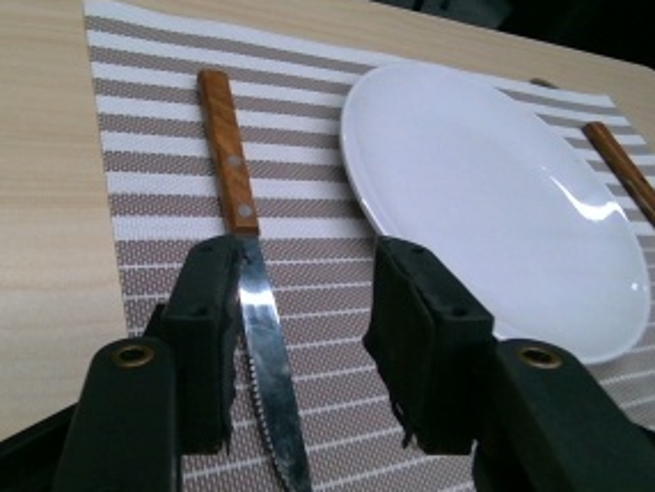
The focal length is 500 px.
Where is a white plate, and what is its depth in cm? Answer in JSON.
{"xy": [477, 186], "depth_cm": 29.1}
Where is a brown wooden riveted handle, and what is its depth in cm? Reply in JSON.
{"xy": [223, 133], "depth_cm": 23.3}
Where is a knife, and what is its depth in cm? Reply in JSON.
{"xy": [273, 397], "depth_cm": 17.8}
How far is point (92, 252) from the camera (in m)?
0.185
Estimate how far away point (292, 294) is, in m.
0.208
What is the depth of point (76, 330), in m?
0.168
